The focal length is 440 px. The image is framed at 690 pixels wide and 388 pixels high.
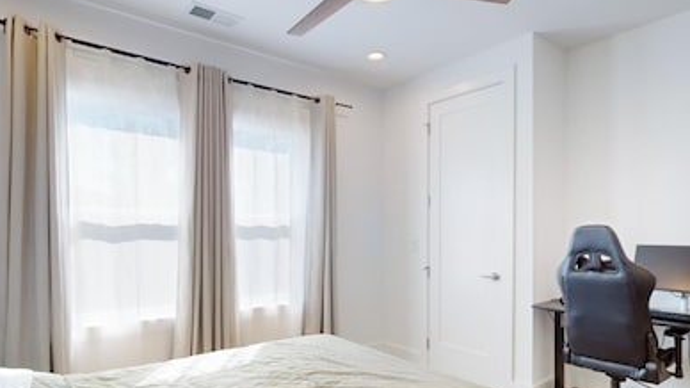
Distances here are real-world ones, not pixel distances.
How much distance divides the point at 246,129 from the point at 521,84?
82.2 inches

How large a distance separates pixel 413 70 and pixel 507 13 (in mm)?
1151

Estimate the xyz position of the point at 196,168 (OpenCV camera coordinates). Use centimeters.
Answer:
(-101, -16, 310)

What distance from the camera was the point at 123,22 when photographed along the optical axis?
3082 millimetres

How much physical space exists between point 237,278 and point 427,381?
2.03 m

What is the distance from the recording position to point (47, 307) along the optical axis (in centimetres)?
247

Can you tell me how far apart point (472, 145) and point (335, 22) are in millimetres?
1444

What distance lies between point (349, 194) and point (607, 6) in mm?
2405

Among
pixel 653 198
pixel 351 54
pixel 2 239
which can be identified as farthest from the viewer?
pixel 351 54

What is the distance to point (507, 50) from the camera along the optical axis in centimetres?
340

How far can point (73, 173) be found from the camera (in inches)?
107

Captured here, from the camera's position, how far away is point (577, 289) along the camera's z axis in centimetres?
242

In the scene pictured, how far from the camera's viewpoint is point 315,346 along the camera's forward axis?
2.10m

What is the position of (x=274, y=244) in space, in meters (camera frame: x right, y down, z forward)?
(-0.56, 0.42, 3.55)

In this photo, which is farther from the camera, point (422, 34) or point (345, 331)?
point (345, 331)

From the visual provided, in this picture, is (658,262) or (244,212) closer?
(658,262)

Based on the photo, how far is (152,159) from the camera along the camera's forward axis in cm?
300

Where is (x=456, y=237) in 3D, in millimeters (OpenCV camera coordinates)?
(958, 385, 3716)

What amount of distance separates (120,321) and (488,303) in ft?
8.71

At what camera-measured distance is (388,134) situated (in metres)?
4.43

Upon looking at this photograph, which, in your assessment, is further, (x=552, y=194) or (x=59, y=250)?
(x=552, y=194)

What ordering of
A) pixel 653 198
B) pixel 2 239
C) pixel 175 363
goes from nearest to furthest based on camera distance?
pixel 175 363 → pixel 2 239 → pixel 653 198

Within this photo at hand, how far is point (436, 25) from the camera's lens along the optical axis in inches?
124
